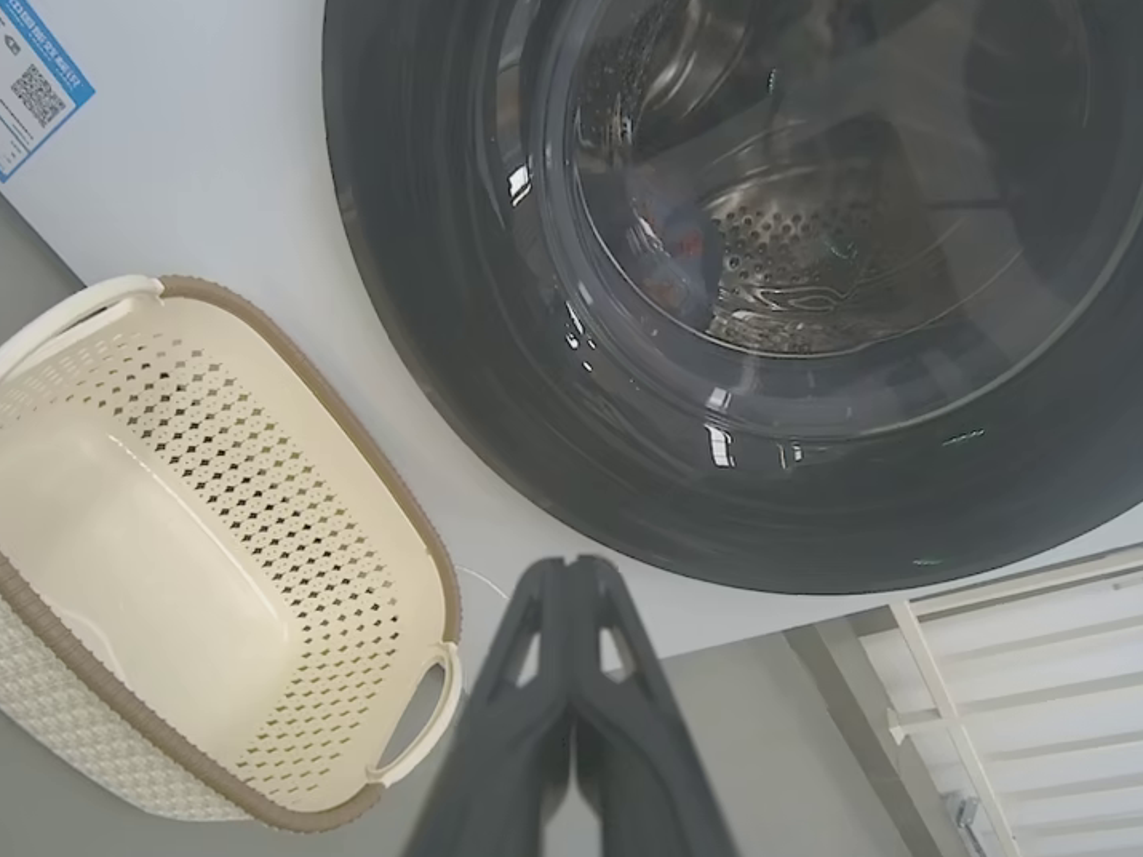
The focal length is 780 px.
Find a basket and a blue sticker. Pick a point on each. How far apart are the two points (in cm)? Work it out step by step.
Basket: at (163, 558), depth ≈ 52.1 cm
Blue sticker: at (7, 87), depth ≈ 43.2 cm
Difference in the image plane ≈ 28.6 cm
Depth difference = 52.1 − 43.2 = 8.9 cm
Distance = √(difference in the image plane² + depth difference²) = √(28.6² + 8.9²) = 30.0 cm
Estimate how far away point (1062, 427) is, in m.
0.408
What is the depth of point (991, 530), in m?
0.437
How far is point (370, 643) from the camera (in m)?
0.535
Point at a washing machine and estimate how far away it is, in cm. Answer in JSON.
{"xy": [830, 227], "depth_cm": 43.8}
